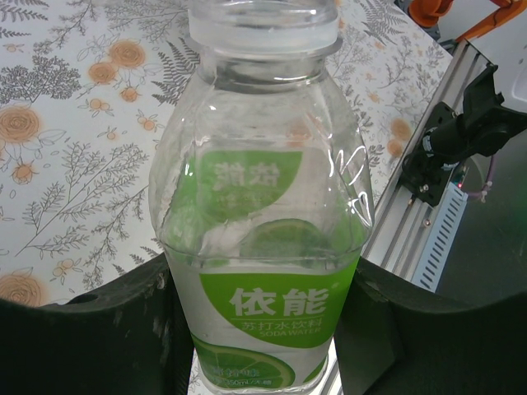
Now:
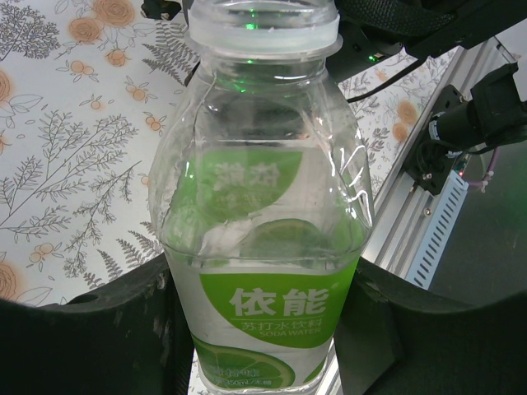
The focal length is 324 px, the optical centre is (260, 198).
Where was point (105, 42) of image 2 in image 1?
[120, 82]
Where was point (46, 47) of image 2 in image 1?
[69, 89]
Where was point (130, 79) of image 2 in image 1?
[141, 112]
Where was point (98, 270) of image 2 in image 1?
hidden
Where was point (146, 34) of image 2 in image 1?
[155, 72]
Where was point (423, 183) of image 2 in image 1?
[421, 195]
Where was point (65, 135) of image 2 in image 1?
[85, 163]
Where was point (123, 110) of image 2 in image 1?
[135, 139]
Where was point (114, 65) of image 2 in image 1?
[127, 101]
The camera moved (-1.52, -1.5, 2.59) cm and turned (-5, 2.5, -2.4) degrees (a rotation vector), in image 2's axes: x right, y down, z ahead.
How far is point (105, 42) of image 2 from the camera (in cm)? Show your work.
In image 1: (120, 82)
Lens distortion: small
With the camera's turn undone = (120, 82) rotated by (5, -2.5, 2.4) degrees = (103, 40)
Disparity in x = 103 - 105 = -2 px, too small to triangulate
Depth by eye: about 33.0 cm
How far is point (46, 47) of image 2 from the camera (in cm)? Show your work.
In image 1: (69, 89)
Lens distortion: small
With the camera's turn undone = (69, 89) rotated by (5, -2.5, 2.4) degrees = (48, 44)
Disparity in y = 44 - 47 = -3 px, too small to triangulate
Depth by eye: about 30.6 cm
